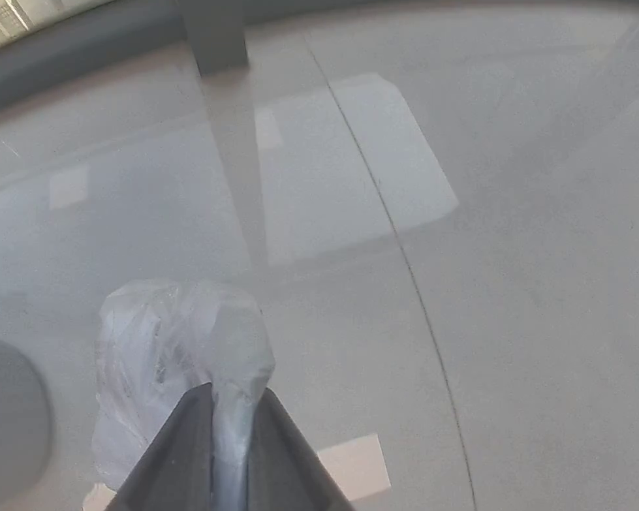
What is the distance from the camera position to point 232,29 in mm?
309

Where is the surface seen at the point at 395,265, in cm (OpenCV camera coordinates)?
(7.3, 1.0, 33.4)

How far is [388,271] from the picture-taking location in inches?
13.04

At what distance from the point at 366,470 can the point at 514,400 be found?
156 millimetres

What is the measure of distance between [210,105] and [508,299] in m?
0.386

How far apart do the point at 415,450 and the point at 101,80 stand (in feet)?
1.830

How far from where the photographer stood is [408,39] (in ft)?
1.363

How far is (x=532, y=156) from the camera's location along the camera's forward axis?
15.23 inches

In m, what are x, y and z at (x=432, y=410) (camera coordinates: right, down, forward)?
(0.107, 0.140, 0.305)

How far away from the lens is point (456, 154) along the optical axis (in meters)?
0.374

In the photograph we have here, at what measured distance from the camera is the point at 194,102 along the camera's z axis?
0.355 m

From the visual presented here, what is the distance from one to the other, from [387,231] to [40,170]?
0.409m

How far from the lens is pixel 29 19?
29.1cm

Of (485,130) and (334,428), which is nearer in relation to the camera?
(334,428)

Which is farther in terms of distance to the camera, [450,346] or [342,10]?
[342,10]

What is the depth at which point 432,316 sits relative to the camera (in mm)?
325

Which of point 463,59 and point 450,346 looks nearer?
point 450,346

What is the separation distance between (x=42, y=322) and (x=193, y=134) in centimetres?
26.6

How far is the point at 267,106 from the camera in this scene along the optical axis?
364 millimetres

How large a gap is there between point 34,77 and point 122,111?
0.499 feet

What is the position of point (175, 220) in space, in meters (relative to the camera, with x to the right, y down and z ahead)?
(-0.144, -0.034, 0.319)
